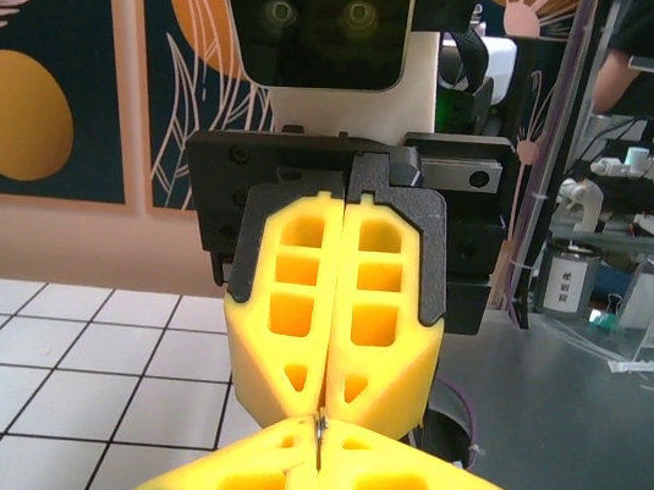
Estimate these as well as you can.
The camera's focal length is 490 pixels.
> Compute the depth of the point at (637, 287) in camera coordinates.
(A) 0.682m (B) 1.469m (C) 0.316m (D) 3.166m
A
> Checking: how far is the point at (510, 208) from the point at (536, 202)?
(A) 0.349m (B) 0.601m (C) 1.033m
B
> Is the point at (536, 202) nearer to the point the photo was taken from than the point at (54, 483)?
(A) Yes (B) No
B
